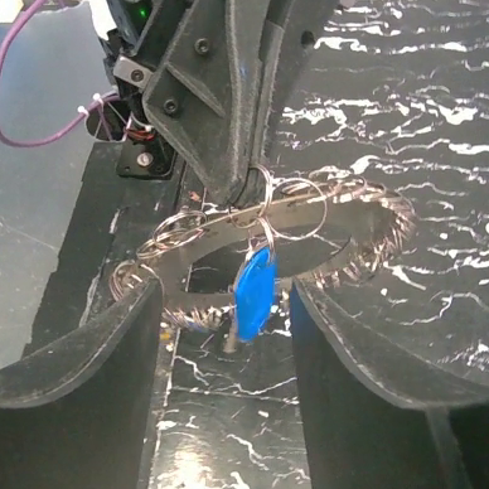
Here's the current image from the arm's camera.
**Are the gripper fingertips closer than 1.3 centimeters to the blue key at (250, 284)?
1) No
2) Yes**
1

